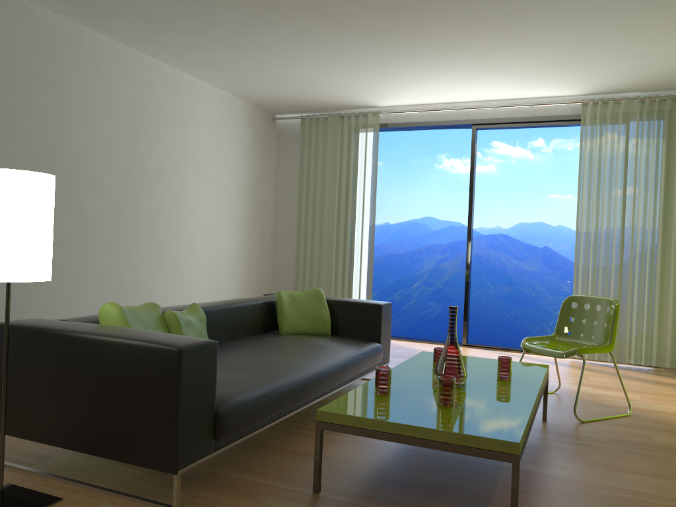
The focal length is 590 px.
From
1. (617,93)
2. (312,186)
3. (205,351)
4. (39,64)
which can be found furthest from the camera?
(312,186)

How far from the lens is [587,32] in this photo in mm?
4188

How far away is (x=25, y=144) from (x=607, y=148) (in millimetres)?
5089

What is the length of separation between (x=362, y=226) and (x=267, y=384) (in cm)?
410

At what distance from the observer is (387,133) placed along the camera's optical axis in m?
12.5

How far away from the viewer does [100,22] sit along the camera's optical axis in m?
4.40

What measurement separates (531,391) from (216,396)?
153 cm

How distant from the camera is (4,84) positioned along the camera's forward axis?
3910 mm

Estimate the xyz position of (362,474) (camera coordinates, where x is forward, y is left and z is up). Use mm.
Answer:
(2646, -109, -998)

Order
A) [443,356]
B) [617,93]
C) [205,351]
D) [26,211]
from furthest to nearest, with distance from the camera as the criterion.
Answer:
[617,93] → [443,356] → [205,351] → [26,211]

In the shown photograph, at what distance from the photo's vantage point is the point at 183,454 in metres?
2.22

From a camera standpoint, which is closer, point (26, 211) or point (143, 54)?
point (26, 211)

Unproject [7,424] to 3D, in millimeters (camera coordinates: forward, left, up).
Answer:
(2531, 1428, -738)

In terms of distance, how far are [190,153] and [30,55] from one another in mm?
1847

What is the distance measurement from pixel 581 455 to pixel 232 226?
14.5ft

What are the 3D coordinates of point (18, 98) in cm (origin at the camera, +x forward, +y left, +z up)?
(401, 219, 107)

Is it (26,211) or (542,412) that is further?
(542,412)

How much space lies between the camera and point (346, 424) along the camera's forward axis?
2362 millimetres

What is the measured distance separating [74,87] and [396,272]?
29.3 ft

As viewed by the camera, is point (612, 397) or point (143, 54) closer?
point (612, 397)

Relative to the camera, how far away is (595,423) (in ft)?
11.9

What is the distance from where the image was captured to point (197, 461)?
7.54 ft

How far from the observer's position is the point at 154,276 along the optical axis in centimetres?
534
